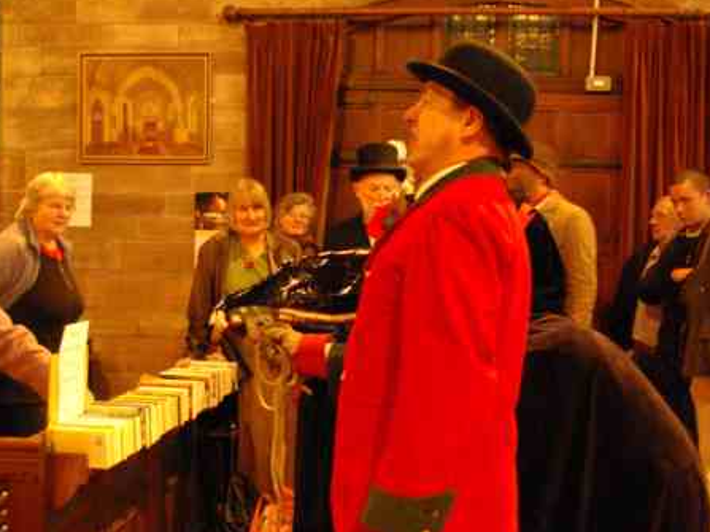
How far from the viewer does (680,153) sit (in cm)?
591

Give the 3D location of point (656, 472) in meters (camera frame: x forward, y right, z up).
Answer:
(2.08, 0.54, -0.37)

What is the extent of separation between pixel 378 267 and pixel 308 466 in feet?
2.21

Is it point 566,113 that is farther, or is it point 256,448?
point 566,113

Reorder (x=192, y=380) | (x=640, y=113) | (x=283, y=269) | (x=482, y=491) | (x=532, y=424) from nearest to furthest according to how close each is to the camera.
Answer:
(x=482, y=491)
(x=532, y=424)
(x=283, y=269)
(x=192, y=380)
(x=640, y=113)

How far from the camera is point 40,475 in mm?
2877

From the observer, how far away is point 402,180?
170 inches

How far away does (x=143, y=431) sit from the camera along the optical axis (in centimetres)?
337

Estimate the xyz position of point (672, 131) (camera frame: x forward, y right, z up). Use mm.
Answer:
(5912, 1615, 686)

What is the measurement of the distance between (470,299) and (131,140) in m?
4.91

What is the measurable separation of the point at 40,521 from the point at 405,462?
1536mm

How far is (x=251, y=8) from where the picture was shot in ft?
20.2

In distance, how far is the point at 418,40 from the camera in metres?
6.18

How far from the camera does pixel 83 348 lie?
318cm

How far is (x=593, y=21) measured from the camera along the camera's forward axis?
19.8ft

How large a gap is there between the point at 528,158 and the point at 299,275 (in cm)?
80

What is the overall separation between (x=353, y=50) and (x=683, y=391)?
256 centimetres

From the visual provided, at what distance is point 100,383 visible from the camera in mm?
6377

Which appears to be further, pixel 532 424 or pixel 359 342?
pixel 532 424

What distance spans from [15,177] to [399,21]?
7.40ft

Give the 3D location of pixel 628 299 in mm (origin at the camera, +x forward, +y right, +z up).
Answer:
(5503, 1295, -158)

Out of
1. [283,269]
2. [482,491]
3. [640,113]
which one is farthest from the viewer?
[640,113]

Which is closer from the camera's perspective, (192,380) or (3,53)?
(192,380)
